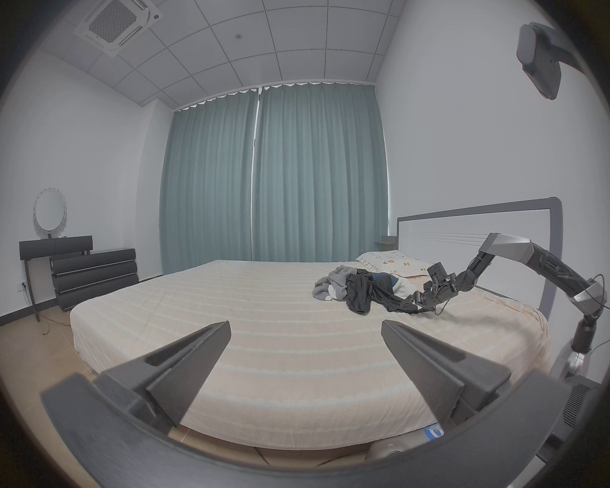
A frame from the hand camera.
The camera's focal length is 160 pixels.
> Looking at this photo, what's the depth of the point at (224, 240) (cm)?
203.1 centimetres
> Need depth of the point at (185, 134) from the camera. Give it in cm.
195.3 centimetres
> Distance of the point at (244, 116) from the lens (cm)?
188.8 centimetres
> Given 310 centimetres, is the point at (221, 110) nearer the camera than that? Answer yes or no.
Yes
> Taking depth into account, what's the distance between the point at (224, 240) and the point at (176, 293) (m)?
1.411 metres
